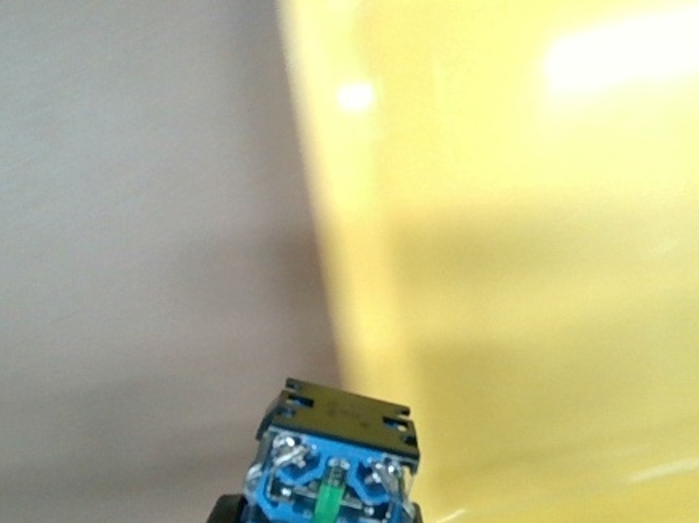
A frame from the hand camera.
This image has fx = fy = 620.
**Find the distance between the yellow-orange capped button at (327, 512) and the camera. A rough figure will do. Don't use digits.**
Thirteen centimetres

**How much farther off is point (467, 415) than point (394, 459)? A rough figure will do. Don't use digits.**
Twelve centimetres

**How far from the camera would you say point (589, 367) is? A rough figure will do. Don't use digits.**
Twenty-five centimetres

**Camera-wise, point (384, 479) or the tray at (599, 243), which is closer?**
Point (384, 479)

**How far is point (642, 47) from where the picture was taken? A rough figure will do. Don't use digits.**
Twenty-four centimetres

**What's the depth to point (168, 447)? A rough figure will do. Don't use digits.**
Twenty-four centimetres

